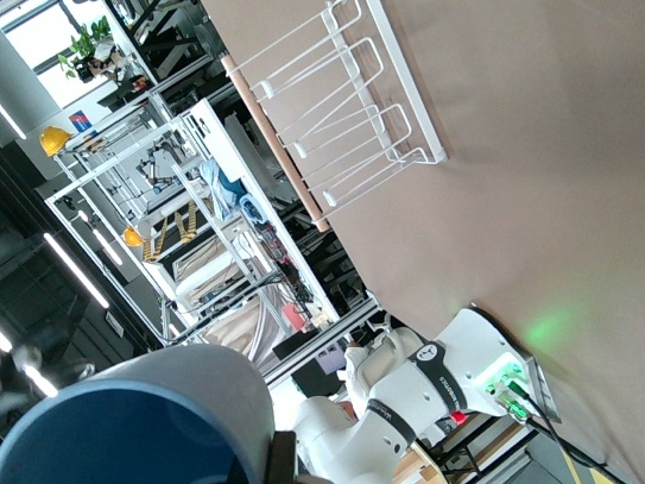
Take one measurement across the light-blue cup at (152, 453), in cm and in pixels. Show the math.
Real span ≈ 7.5 cm
Edge pixels: (0, 448), (266, 457)
Span in the image = √((266 - 0)² + (457 - 448)²) = 266 px
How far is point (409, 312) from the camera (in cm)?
125.6
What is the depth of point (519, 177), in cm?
50.3
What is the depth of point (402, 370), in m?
0.85
